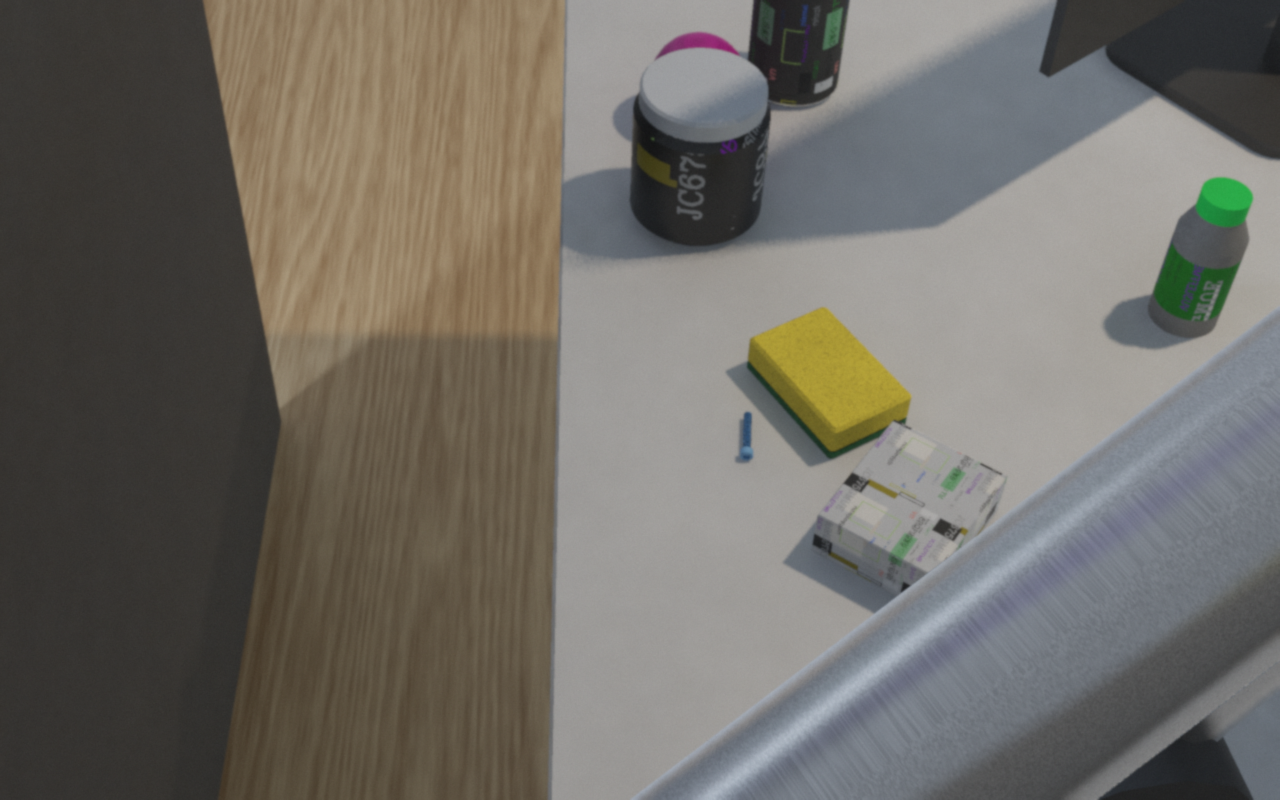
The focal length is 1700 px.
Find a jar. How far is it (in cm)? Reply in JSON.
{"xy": [699, 146], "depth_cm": 103.7}
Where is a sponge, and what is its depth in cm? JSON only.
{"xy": [827, 381], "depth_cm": 98.7}
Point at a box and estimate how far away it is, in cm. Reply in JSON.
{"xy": [906, 509], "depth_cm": 91.6}
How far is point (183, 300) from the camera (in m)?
1.447
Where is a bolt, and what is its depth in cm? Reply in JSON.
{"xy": [747, 433], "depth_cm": 98.5}
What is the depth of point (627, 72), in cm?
122.3
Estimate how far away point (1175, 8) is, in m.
1.283
